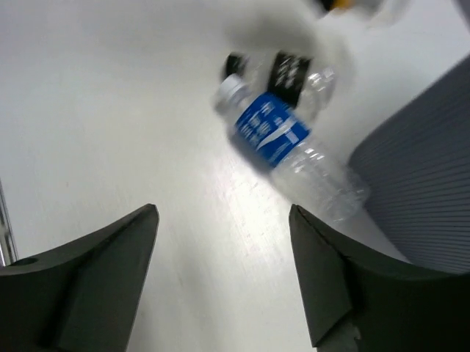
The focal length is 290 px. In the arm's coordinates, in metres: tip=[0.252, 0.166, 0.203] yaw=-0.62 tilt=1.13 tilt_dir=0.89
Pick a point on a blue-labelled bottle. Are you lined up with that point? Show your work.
Blue-labelled bottle: at (276, 136)
Where the gripper would land if lowered straight down: (205, 233)
Offset right in the picture ≈ 0.070 m
Offset up in the picture ≈ 0.100 m
Picture right, in the arm's axes = (cos(yaw), sin(yaw)) = (cos(-0.62), sin(-0.62)) = (0.814, -0.581)
Picture up, in the arm's axes = (-sin(yaw), cos(yaw)) = (0.581, 0.814)
Move = offset right · picture right + offset up · picture up = 0.070 · (0.814, -0.581) + 0.100 · (0.581, 0.814) = (0.115, 0.041) m
Goal = tip + move = (0.252, 0.166) + (0.115, 0.041) = (0.367, 0.207) m
Length of the move = √(0.115² + 0.041²) = 0.122 m
Lined up (within 0.02 m)? 0.122 ≥ 0.02, so no
